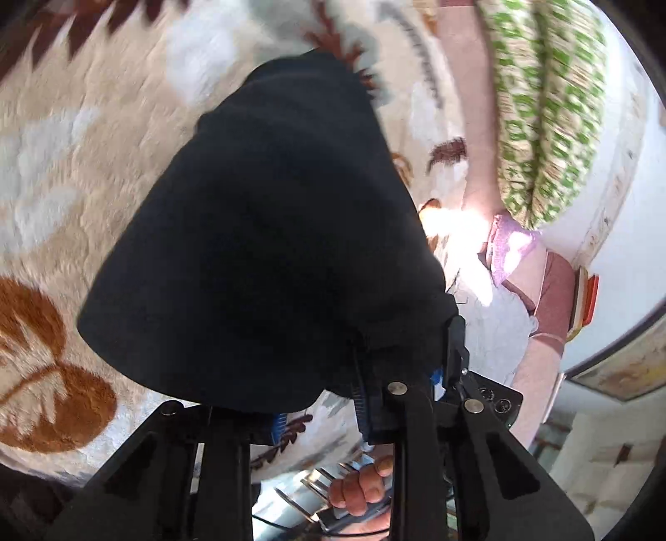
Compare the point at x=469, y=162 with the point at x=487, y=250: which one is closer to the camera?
The point at x=469, y=162.
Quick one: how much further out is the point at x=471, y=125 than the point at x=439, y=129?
Approximately 5.8 centimeters.
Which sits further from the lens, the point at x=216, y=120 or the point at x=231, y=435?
The point at x=216, y=120.
